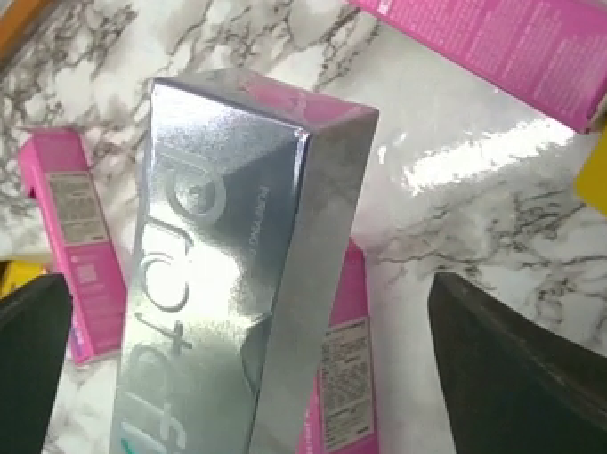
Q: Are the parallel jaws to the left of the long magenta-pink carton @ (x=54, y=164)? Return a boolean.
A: false
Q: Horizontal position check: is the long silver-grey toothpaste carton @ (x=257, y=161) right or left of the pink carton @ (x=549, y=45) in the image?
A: left
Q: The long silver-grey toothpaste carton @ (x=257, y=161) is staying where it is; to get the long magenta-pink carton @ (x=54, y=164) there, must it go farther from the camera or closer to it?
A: closer
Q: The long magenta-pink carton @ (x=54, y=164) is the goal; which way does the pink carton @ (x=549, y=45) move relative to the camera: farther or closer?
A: farther
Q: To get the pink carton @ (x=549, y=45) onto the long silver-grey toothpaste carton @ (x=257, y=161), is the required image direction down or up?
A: down
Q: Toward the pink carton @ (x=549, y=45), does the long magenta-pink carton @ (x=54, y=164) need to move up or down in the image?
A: up
